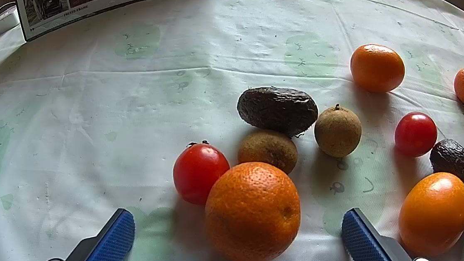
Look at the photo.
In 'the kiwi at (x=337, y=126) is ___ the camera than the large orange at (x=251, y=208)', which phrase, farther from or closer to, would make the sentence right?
Farther from

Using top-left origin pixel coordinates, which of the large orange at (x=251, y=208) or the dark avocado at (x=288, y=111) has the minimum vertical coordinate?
The dark avocado

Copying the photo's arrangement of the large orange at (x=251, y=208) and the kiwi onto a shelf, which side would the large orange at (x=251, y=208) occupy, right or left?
Left

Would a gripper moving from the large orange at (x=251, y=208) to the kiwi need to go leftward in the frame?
No

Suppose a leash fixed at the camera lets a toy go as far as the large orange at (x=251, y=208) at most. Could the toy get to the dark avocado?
No

